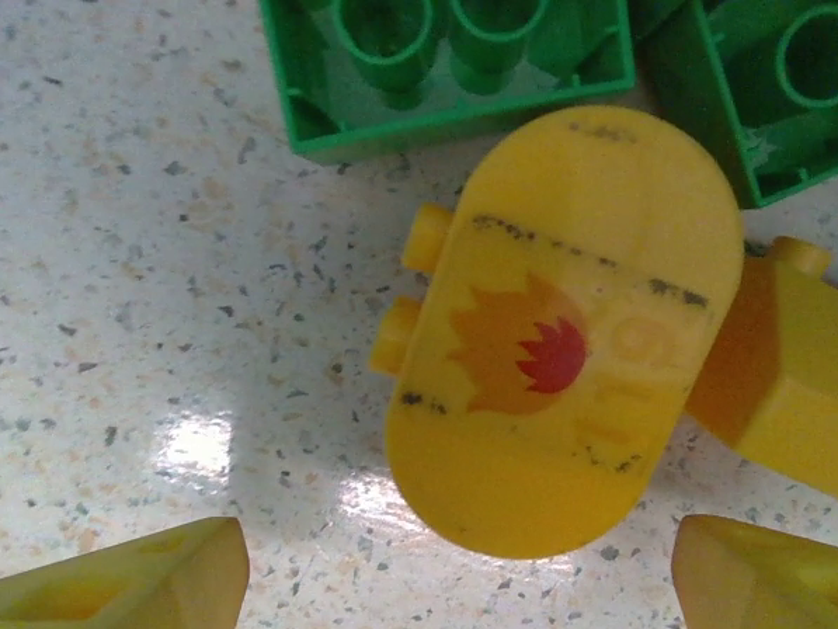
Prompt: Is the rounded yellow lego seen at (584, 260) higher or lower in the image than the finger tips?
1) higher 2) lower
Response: 1) higher

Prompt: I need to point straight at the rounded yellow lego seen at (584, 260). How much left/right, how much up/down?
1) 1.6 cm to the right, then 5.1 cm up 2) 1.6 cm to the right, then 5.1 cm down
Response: 1) 1.6 cm to the right, then 5.1 cm up

